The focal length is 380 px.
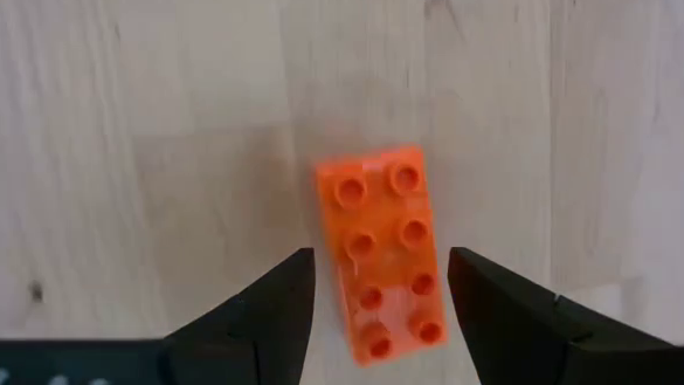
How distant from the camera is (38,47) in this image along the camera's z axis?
0.339ft

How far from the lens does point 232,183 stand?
4.68 inches

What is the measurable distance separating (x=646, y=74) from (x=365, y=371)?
0.158m

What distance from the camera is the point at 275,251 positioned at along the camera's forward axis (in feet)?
0.409

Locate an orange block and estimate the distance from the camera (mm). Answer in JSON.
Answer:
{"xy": [381, 256], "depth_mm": 109}

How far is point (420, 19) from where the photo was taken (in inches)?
4.92

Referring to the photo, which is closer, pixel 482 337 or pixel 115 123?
pixel 482 337

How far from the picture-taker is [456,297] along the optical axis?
0.322ft

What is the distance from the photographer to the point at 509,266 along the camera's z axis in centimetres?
14.4

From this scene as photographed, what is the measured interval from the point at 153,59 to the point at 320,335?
10.3cm

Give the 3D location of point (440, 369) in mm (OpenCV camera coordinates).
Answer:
(38, 68, 144)

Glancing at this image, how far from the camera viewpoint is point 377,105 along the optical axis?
12.5 cm

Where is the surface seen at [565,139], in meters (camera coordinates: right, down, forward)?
(0.085, -0.020, 0.142)

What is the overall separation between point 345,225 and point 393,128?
0.134 feet

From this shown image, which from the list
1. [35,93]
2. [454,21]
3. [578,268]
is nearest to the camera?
[35,93]

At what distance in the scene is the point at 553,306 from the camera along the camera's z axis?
0.068m

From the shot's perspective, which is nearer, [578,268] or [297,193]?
[297,193]

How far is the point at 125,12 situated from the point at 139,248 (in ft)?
0.226
